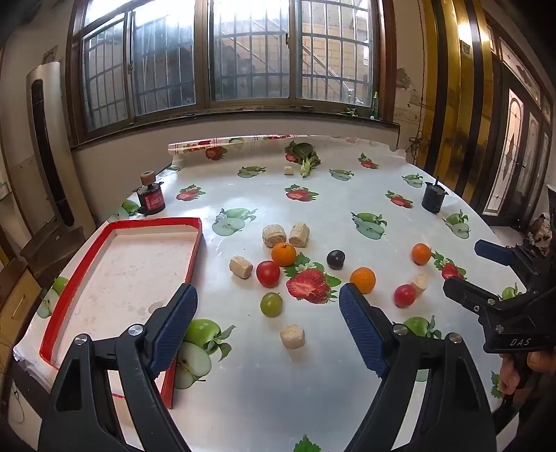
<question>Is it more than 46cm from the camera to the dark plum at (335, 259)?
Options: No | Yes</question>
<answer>No</answer>
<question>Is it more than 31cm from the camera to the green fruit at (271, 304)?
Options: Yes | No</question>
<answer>No</answer>
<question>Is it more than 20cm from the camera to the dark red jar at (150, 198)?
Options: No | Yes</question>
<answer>Yes</answer>
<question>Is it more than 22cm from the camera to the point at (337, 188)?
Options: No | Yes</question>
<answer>Yes</answer>
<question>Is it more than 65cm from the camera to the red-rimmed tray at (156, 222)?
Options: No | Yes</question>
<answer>No</answer>
